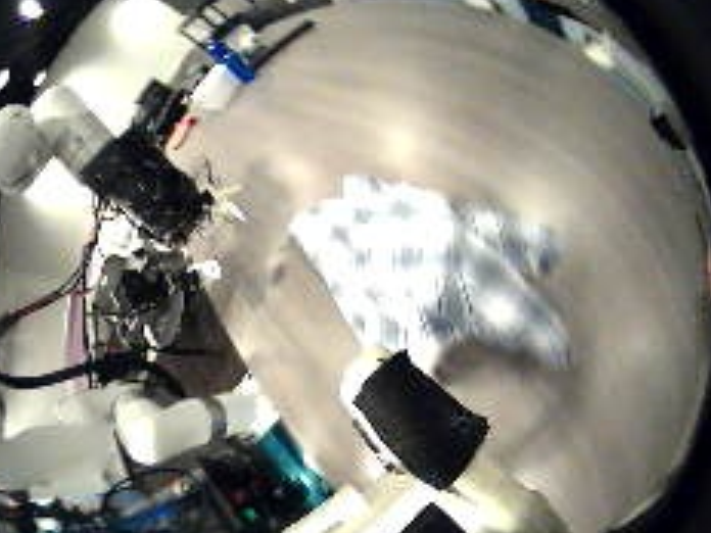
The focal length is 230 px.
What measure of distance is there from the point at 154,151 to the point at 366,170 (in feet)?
1.102

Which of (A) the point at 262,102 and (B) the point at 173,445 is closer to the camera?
(B) the point at 173,445

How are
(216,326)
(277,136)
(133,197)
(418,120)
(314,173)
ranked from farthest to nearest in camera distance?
(216,326)
(277,136)
(314,173)
(418,120)
(133,197)

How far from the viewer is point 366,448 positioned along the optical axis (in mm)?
293

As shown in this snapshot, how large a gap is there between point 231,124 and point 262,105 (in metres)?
0.149

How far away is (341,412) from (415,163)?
1.381 feet

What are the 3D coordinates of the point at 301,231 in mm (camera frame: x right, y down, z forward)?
(-89, -61, 385)

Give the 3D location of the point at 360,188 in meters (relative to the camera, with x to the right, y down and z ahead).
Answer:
(0.008, -0.095, 0.281)

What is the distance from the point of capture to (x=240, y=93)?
717mm

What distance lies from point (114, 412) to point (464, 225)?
1.978 feet

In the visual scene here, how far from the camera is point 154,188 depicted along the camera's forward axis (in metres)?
0.181

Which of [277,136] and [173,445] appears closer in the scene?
[173,445]

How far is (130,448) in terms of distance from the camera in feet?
0.570

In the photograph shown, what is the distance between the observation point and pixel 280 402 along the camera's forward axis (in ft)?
1.176

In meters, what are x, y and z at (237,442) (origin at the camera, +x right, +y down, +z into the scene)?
(-0.271, 0.442, 0.421)

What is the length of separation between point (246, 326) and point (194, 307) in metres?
1.625

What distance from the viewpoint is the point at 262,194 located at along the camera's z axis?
1.650ft

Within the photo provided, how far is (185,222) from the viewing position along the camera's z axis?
225 millimetres

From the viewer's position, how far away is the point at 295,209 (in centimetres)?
45.2

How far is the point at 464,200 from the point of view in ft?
1.121

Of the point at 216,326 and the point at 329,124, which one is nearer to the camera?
the point at 329,124

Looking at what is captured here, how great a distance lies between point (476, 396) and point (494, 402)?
2.8 cm

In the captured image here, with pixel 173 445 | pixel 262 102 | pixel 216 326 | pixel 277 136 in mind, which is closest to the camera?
pixel 173 445
